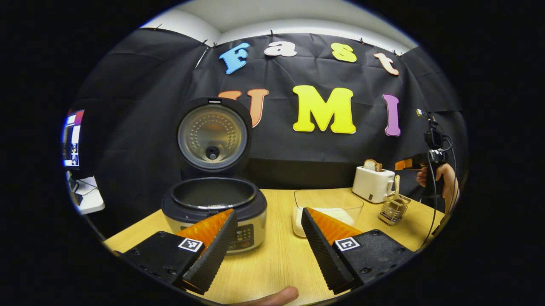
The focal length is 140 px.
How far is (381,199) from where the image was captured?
1.347 feet

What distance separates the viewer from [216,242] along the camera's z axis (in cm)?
7.2

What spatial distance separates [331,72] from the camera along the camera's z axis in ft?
1.926

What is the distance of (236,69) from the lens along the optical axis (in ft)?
2.289

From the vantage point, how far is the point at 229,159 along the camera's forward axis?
1.201 ft

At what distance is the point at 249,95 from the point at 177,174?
0.698 meters

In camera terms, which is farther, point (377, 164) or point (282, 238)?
point (377, 164)

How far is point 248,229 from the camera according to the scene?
0.183m

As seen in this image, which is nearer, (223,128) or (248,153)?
(223,128)

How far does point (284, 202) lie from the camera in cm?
52.0

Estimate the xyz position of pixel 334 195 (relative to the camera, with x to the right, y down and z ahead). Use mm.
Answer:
(299, 224, 569)

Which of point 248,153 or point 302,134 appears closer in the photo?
point 248,153

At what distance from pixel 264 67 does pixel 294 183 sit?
0.803 meters

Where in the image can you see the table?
(273, 254)

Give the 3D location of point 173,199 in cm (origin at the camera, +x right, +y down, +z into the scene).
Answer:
(-17.6, 9.1, 17.9)

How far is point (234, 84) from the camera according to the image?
27.58 inches

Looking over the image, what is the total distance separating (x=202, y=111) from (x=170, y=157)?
1.968 ft

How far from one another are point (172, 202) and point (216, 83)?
2.777ft
